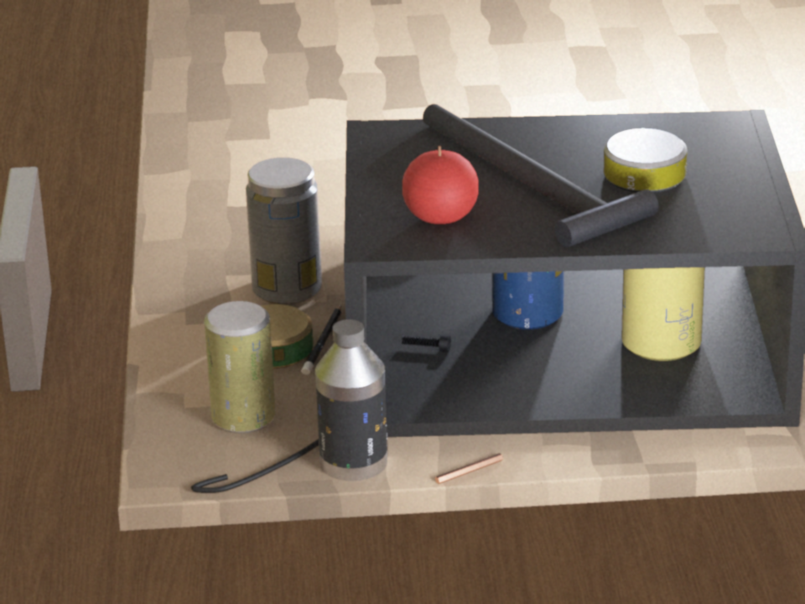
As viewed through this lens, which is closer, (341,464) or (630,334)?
(341,464)

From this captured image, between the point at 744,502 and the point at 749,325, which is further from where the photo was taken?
the point at 744,502

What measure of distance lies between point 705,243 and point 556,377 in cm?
24.2

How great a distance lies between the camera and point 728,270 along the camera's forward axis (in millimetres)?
2645

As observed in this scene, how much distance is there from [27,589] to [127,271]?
1.01m

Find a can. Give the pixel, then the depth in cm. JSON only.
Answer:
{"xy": [240, 367], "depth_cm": 236.6}

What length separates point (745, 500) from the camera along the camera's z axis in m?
3.87

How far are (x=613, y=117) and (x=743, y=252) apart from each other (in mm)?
324

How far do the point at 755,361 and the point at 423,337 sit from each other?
350mm

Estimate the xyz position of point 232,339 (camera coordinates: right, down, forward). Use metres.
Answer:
(-0.169, 0.037, 2.349)

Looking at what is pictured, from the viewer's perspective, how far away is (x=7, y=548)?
3.80 metres

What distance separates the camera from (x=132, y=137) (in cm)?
509.1

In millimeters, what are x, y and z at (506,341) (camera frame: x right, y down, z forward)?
(111, 43, 2523)

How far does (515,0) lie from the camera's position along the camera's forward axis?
3.37 m

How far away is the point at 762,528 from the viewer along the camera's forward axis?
3797 mm

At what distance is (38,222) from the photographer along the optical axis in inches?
170.85

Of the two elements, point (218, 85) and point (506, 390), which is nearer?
point (506, 390)

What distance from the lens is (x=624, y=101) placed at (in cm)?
306.7
